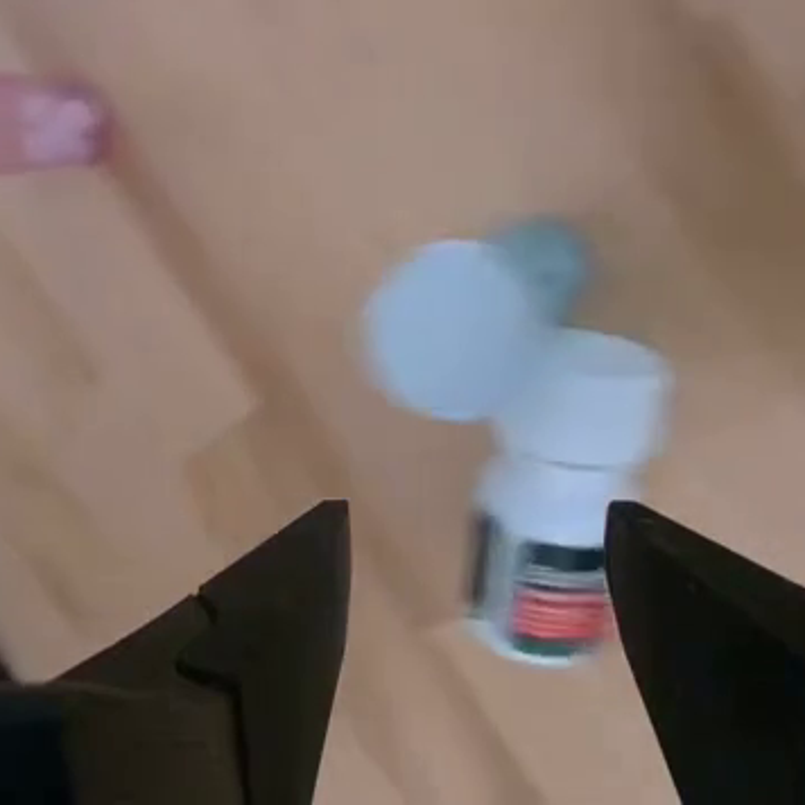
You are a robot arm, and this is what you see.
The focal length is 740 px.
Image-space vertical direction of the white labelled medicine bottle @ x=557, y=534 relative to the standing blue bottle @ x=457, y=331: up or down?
down
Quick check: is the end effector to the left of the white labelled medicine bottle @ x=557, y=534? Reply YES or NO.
YES.
